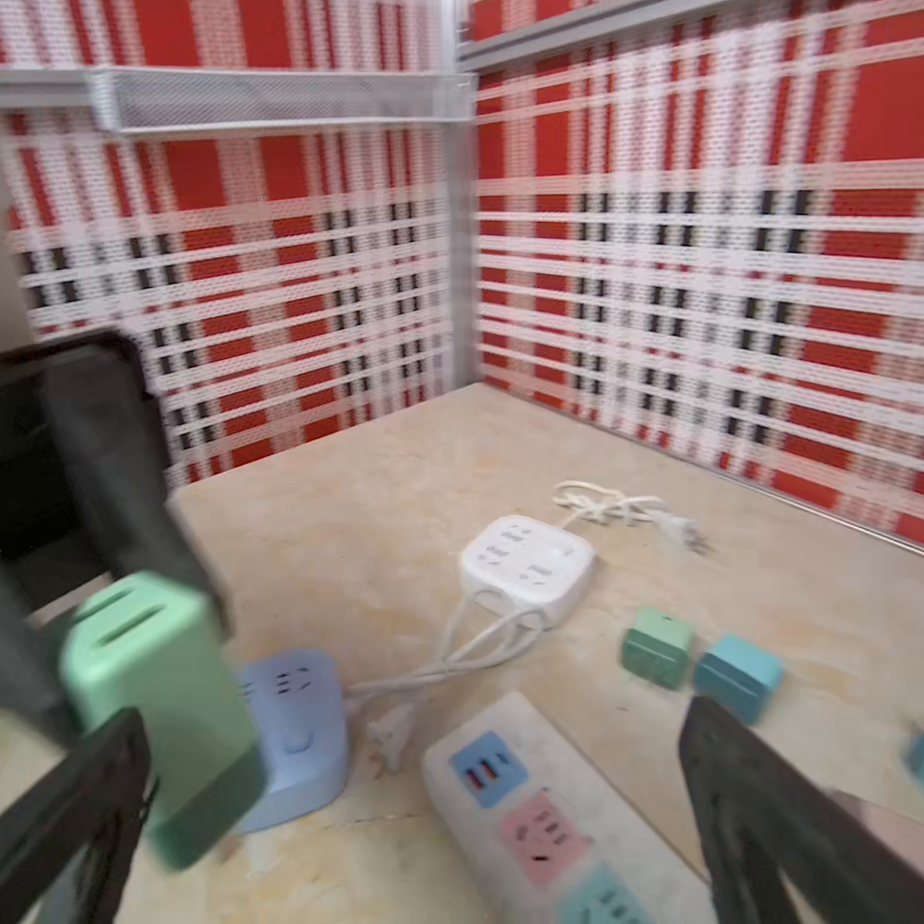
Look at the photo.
Judging by the image, how wide do you think the blue socket block seen at 486,765 is? I need it in mm.
Answer: Around 32 mm across.
Can you estimate how far the power strip seen at 566,858 is from the blue socket block seen at 486,765? I need it in mm.
Answer: Straight line: 58 mm.
